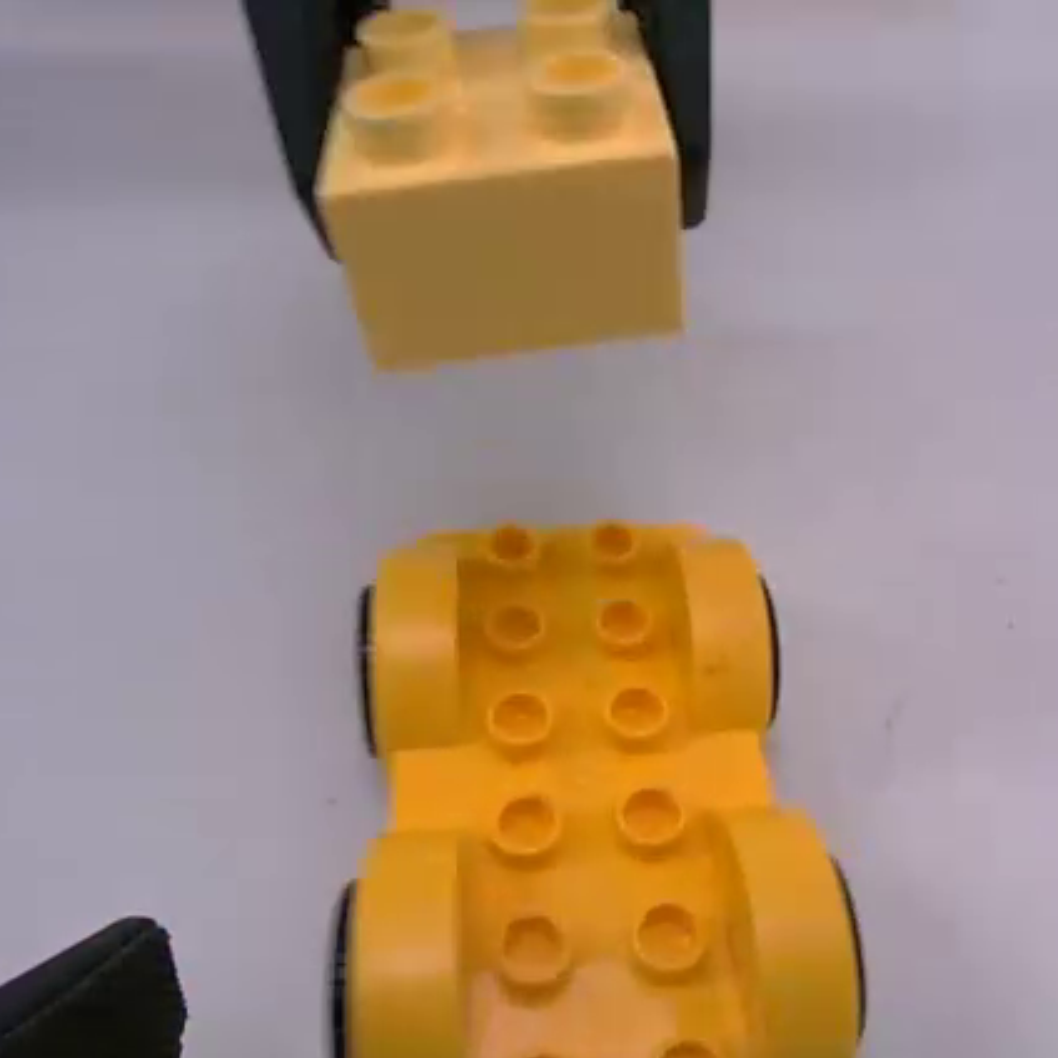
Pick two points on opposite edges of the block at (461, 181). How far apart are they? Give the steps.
Physical size ≈ 3.2 cm
Edges: (318, 201), (677, 151)
Size in the image = √((677 - 318)² + (201 - 151)²) = 362 px
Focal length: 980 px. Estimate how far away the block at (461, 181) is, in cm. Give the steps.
Distance = focal length × physical size / size in the image = 980 × 3.2 / 362 = 8.7 cm
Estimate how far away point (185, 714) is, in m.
0.16
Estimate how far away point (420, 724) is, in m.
0.13
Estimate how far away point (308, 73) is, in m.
0.10
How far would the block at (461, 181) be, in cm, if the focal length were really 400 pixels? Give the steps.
Distance = focal length × physical size / size in the image = 400 × 3.2 / 362 = 3.5 cm
